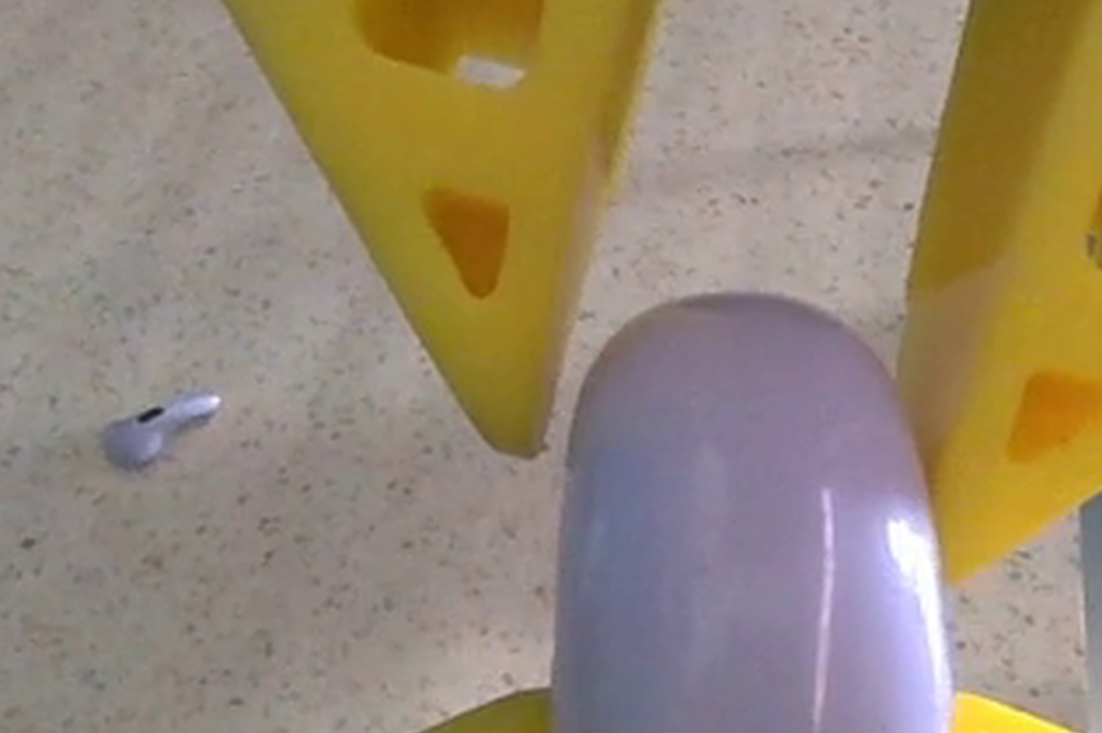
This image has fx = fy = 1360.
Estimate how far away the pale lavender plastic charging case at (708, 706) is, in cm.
6.6
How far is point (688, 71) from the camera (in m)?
0.507
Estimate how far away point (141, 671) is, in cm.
34.9
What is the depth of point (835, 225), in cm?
45.3
